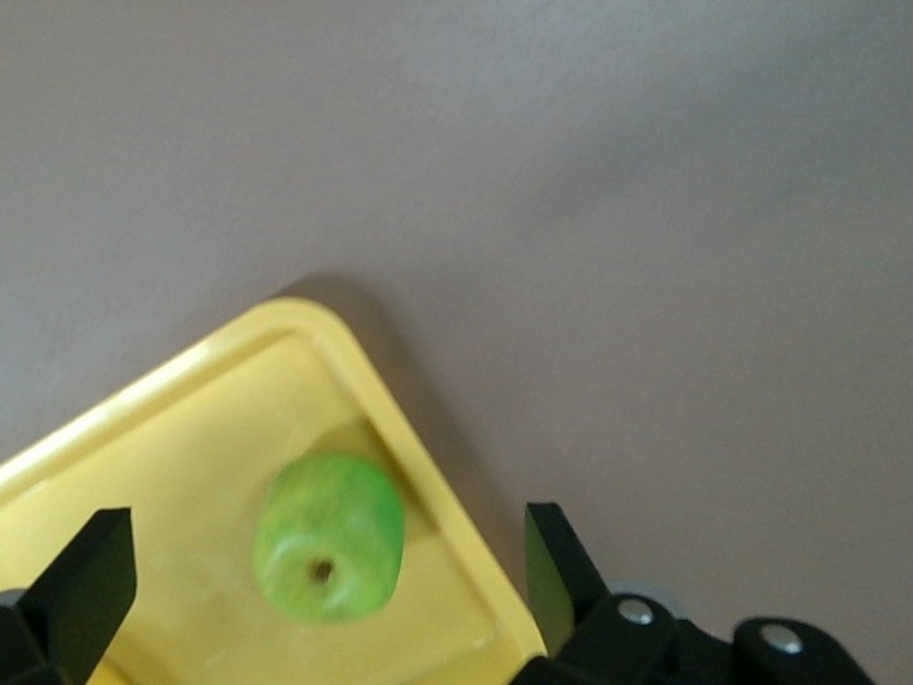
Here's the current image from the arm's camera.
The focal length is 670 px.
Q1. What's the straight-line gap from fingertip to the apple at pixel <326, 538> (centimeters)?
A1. 16.2

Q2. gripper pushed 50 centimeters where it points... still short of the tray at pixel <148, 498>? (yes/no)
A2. no

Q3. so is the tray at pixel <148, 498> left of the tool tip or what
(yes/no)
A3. yes

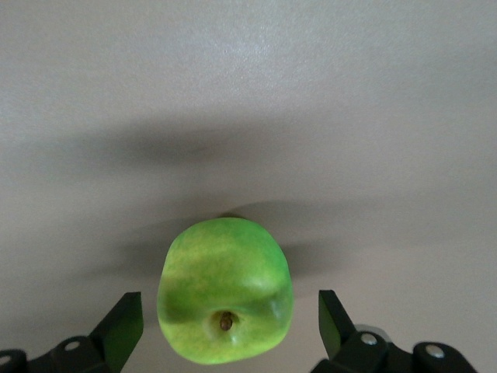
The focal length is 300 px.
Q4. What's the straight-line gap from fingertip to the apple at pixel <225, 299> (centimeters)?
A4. 0.9

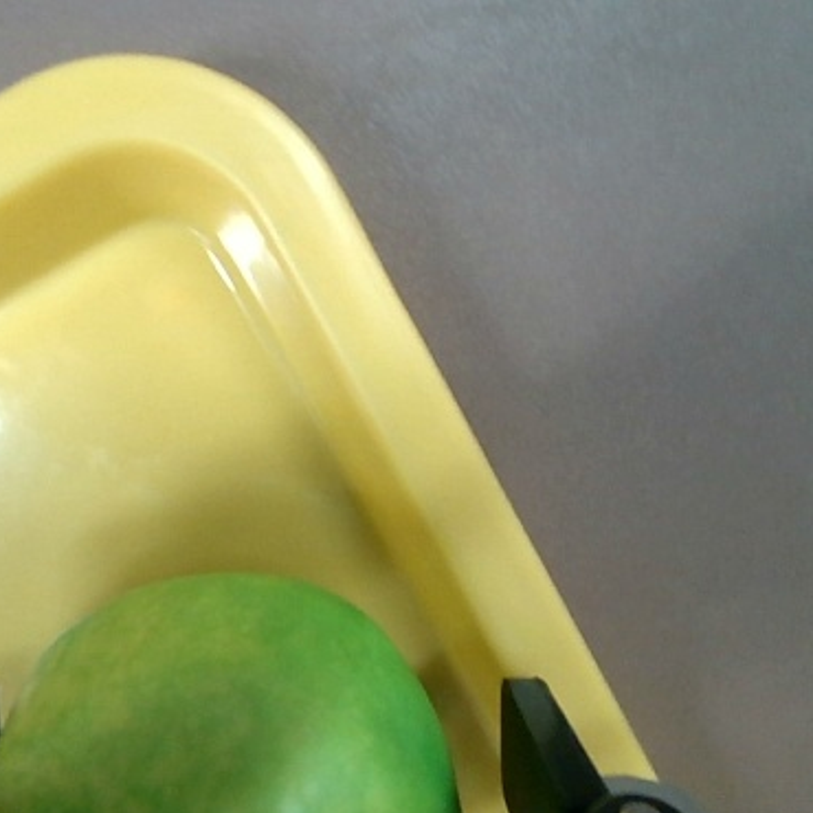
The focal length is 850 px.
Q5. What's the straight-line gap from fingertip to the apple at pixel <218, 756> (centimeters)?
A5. 5.7

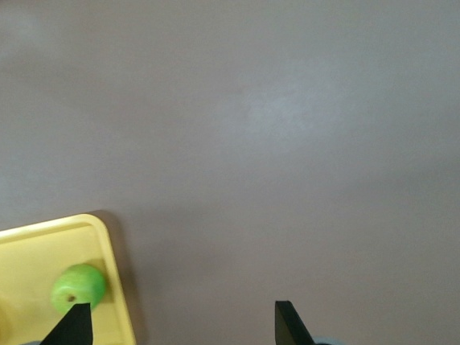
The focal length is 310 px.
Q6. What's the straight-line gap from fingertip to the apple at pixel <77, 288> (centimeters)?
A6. 36.6

